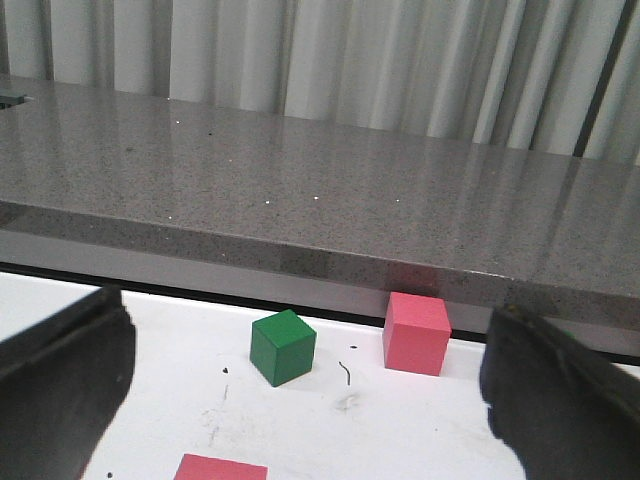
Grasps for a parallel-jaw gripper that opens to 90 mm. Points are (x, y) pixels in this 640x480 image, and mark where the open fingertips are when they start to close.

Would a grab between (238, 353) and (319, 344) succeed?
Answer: Yes

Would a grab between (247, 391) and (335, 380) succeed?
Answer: No

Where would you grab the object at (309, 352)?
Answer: [[242, 357], [318, 345]]

